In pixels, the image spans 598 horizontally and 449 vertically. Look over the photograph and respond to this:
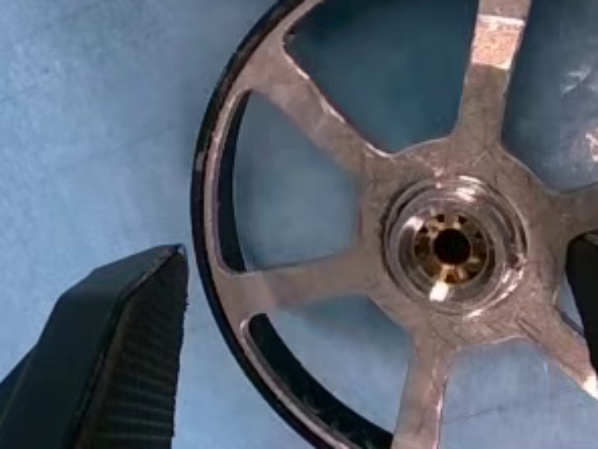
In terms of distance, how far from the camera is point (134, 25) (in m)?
0.127

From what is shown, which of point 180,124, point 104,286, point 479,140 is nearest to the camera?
point 104,286

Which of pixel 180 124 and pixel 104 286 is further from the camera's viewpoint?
pixel 180 124

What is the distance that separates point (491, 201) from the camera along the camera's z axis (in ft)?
0.360

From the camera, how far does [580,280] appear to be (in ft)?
0.337

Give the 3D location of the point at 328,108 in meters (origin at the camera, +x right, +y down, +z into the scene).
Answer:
(0.004, -0.017, 0.117)

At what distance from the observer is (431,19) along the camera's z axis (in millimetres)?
118

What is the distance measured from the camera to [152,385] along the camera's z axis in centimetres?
8.8

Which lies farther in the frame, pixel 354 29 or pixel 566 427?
pixel 566 427

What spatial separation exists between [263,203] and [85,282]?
0.052 meters

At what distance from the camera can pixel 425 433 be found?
11.5cm

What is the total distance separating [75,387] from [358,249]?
2.13 inches

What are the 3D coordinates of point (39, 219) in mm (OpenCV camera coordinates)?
(-48, -1, 147)

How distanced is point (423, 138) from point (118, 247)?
6.0cm

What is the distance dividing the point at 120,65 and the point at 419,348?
6.6 cm

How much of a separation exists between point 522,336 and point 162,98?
6.8 cm

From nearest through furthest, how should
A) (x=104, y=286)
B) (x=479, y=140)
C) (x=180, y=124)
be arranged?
1. (x=104, y=286)
2. (x=479, y=140)
3. (x=180, y=124)

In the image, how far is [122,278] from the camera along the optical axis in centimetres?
9.0

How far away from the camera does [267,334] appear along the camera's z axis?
13.5 cm

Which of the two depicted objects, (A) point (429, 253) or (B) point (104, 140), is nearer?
(A) point (429, 253)

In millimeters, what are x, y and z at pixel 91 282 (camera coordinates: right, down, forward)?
(-23, 6, 90)

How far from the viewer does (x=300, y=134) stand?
131 millimetres
